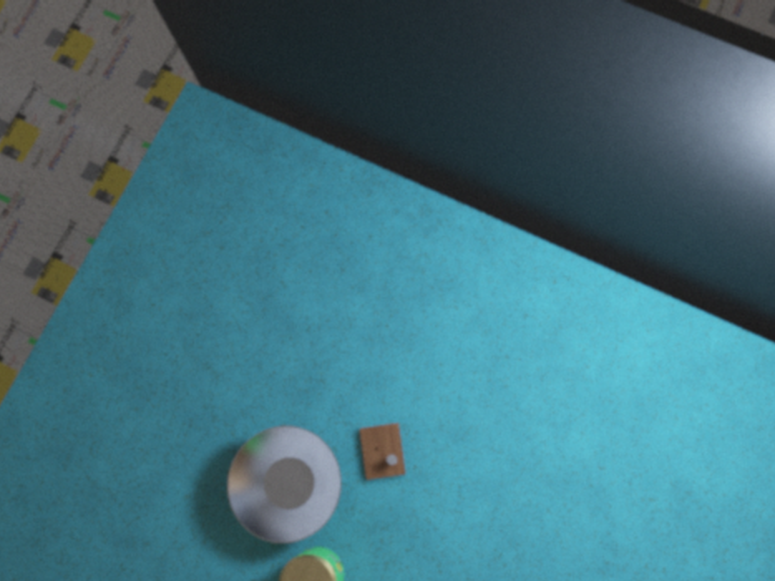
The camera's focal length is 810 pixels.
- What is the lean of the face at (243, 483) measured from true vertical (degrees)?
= 44
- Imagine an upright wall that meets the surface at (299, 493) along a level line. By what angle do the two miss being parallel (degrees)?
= 89
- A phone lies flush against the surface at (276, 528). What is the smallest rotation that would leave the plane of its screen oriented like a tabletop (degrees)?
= 46
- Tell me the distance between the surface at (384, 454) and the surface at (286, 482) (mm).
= 145
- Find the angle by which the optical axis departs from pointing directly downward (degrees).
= 13
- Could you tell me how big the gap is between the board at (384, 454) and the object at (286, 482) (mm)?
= 49
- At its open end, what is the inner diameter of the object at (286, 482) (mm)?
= 154
